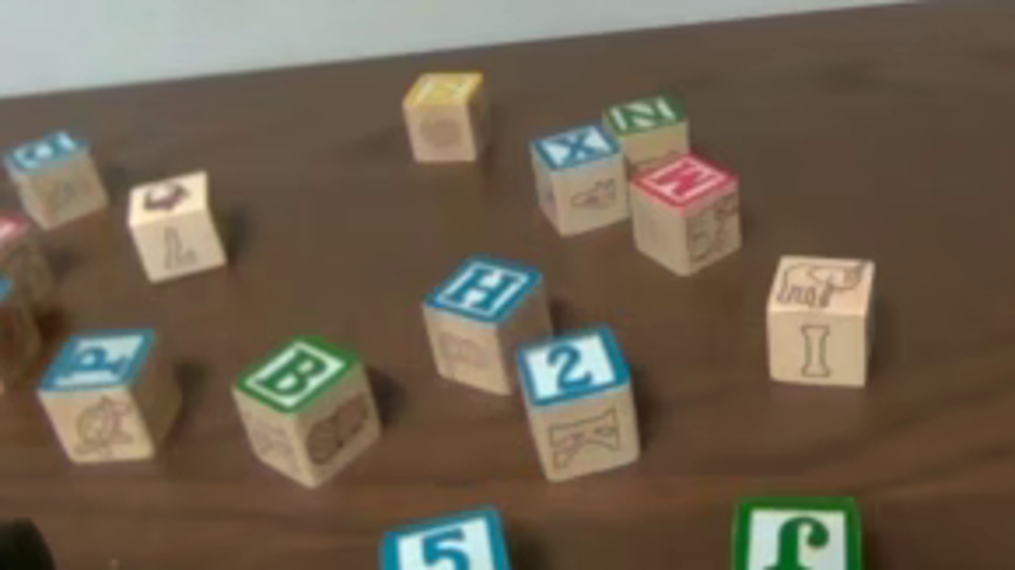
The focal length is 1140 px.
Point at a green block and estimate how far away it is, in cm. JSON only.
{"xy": [796, 536], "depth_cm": 27.2}
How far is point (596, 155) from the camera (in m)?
0.444
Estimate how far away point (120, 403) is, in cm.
35.5
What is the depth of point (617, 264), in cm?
43.2
